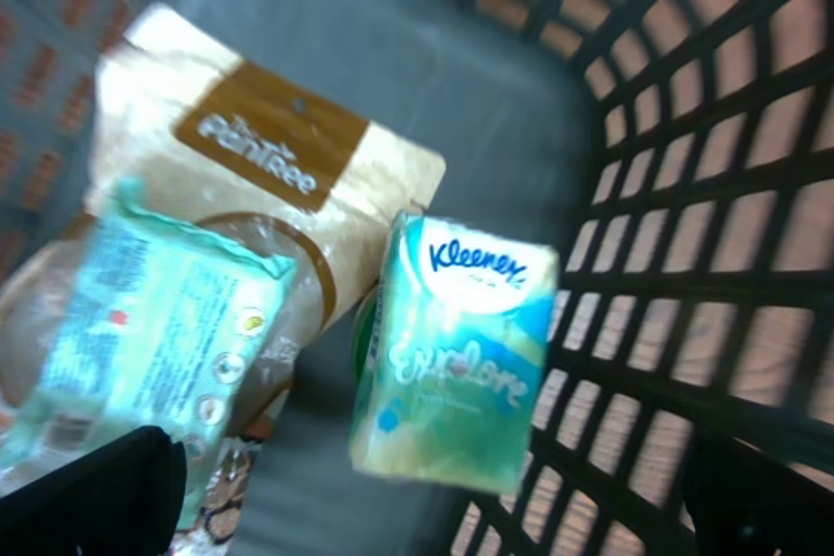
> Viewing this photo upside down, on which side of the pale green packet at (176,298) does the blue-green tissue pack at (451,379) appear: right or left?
left
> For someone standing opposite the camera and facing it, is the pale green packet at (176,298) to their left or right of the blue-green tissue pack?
right
